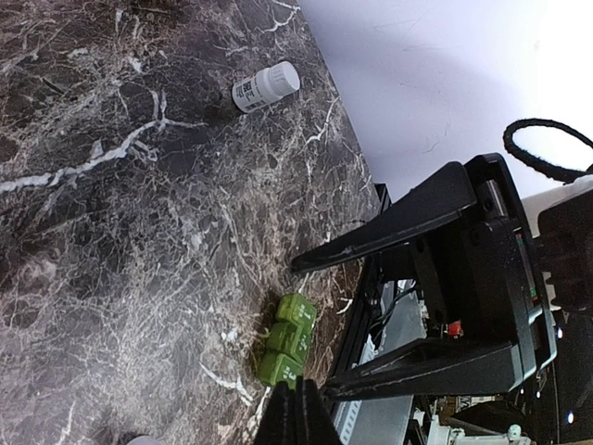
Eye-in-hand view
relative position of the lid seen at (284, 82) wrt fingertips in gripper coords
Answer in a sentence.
The arm brings its fingertips to the lid seen at (284, 82) by translating the gripper 7 mm to the left, 93 mm up and 222 mm forward.
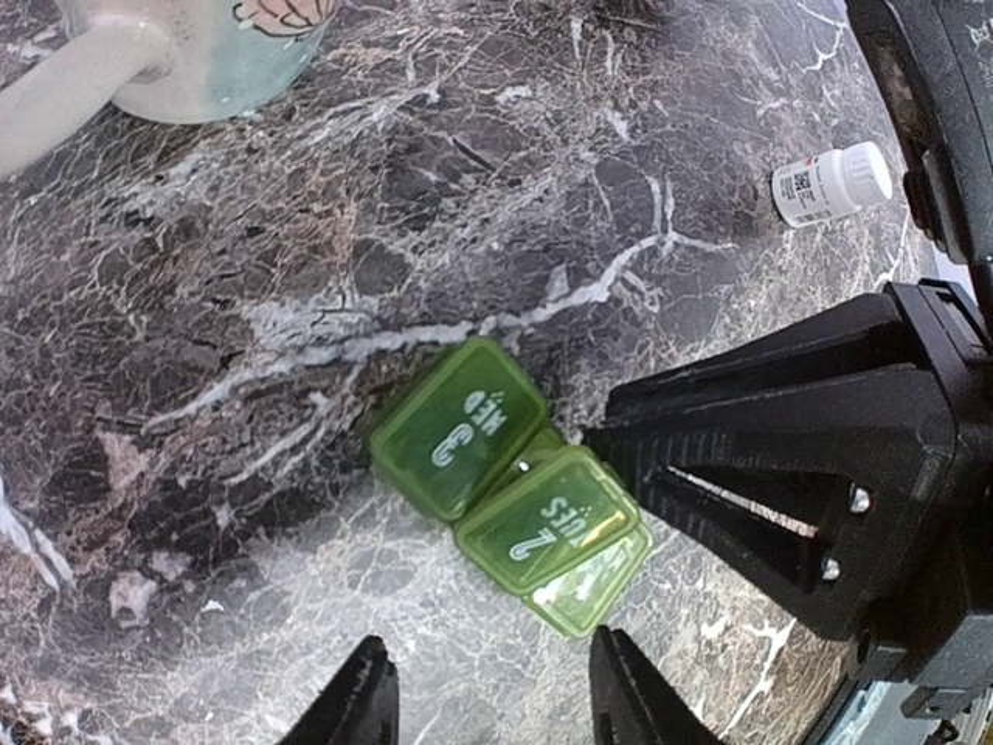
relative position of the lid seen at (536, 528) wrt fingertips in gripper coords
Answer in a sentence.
The arm brings its fingertips to the lid seen at (536, 528) by translating the gripper 10 mm to the right, 3 mm up and 36 mm forward.
